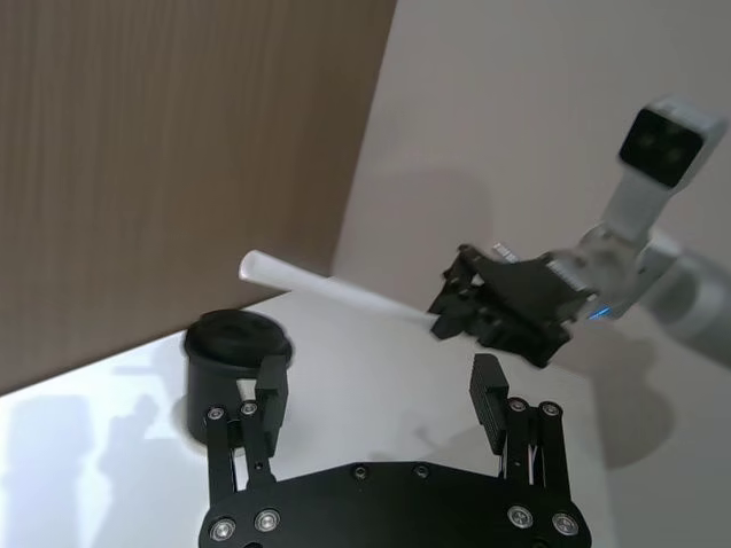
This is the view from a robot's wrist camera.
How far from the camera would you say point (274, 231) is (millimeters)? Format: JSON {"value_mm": 613}
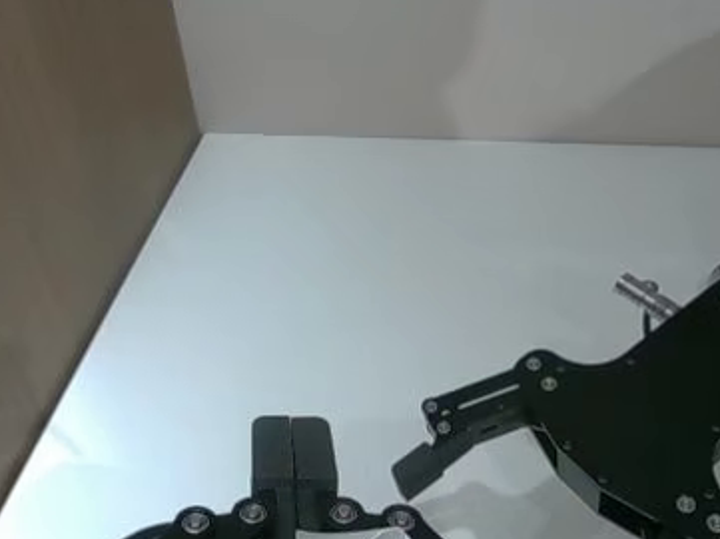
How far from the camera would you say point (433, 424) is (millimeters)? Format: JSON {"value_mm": 310}
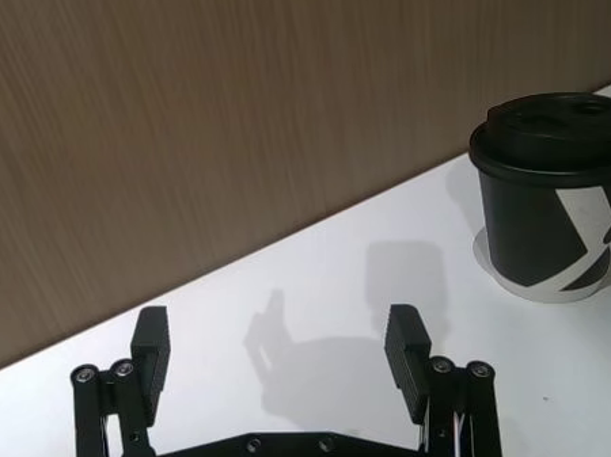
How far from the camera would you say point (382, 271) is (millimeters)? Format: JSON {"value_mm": 383}
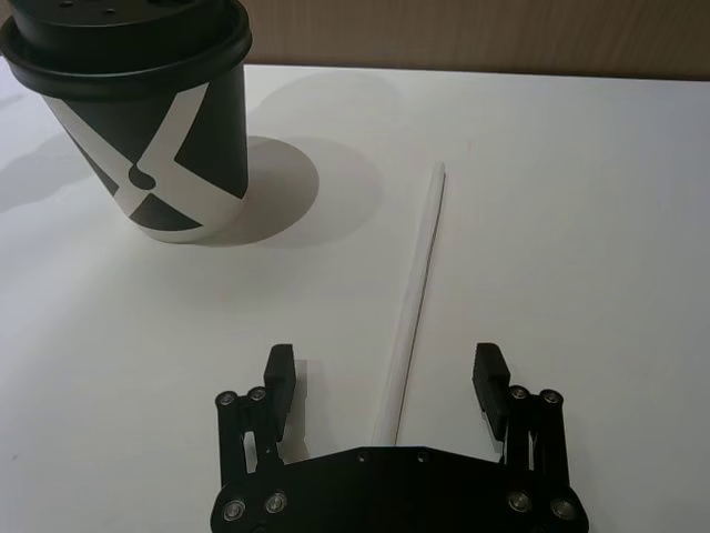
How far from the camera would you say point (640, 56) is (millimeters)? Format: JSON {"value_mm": 342}
